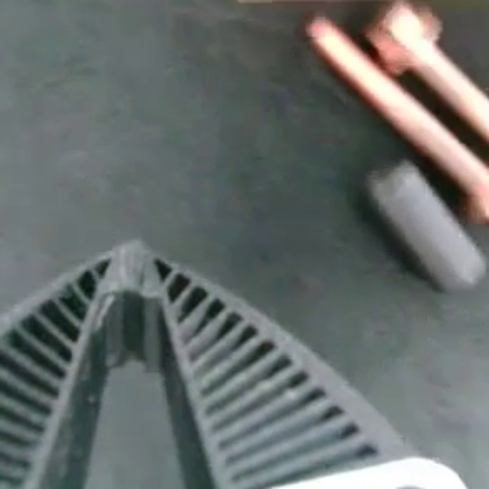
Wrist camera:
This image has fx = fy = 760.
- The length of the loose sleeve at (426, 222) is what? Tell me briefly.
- It comes to about 4 cm.
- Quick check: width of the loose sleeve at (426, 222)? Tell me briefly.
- Roughly 2 cm.
